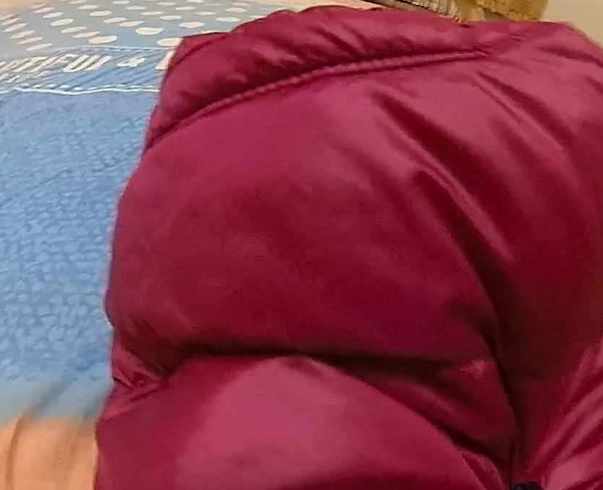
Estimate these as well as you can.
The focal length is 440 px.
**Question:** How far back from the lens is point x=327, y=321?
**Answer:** 3.0 inches.

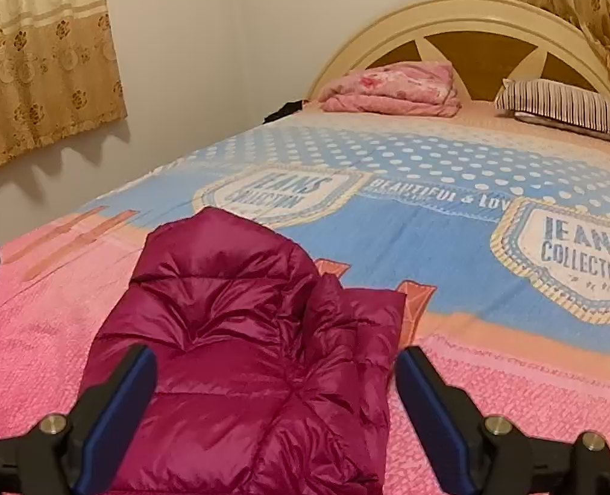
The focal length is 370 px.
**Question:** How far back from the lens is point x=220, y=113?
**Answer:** 82.6 inches.

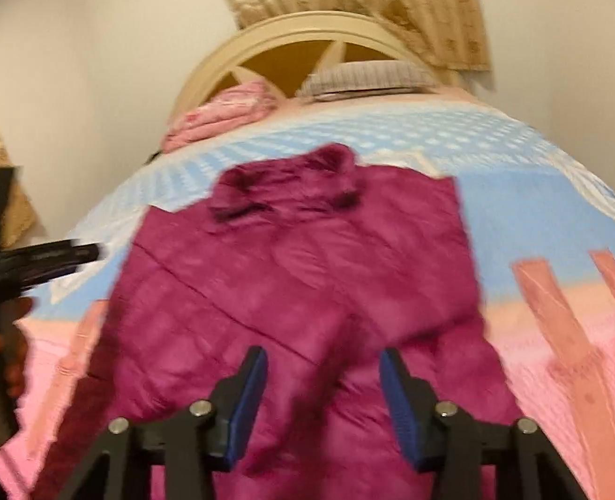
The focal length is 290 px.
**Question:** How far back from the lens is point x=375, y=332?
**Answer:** 7.5 inches.

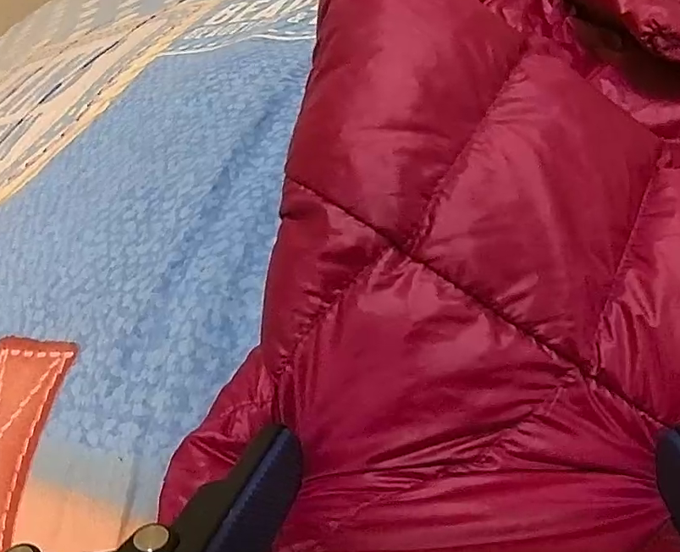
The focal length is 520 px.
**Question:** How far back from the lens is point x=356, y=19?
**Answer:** 4.8 inches.

